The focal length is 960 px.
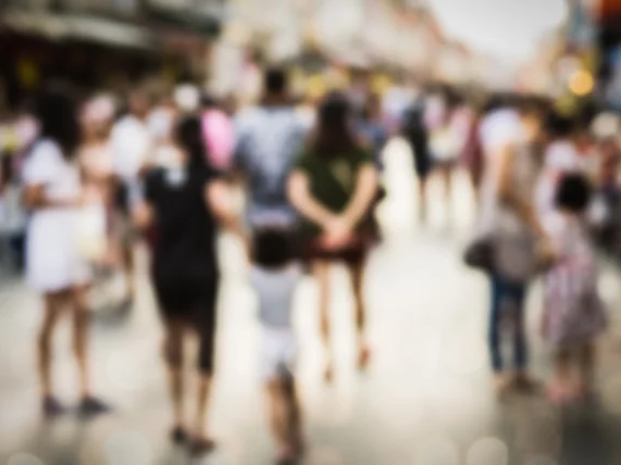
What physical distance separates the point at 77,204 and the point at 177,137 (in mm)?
1003

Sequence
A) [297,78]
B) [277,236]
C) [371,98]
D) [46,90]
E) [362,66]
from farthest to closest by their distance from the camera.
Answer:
[362,66]
[297,78]
[371,98]
[46,90]
[277,236]

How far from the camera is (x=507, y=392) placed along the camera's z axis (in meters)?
6.16

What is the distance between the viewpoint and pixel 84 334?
5.82 m

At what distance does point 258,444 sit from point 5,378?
87.7 inches

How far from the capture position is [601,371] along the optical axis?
6.76 metres

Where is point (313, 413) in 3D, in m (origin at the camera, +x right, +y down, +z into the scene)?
(0.02, 1.09, 5.77)

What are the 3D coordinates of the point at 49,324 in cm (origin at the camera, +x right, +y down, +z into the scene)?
(-155, 55, 570)

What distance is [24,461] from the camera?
4.98 meters

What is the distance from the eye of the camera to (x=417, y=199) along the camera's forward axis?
18.9 metres

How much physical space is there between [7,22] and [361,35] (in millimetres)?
51476

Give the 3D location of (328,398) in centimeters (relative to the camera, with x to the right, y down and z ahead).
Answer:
(12, 105, 608)

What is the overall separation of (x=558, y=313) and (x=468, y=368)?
104 cm

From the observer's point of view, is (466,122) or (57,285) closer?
(57,285)

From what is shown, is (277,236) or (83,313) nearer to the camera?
(277,236)

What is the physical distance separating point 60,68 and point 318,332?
1547cm

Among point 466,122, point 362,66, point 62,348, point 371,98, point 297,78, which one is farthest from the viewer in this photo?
point 362,66

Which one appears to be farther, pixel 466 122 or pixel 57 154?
pixel 466 122

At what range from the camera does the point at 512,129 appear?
6.32m

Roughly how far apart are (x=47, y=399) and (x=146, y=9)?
25.2 m

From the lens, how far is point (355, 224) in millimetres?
6436

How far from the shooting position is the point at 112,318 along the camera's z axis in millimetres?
8325

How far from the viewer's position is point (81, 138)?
5781 millimetres
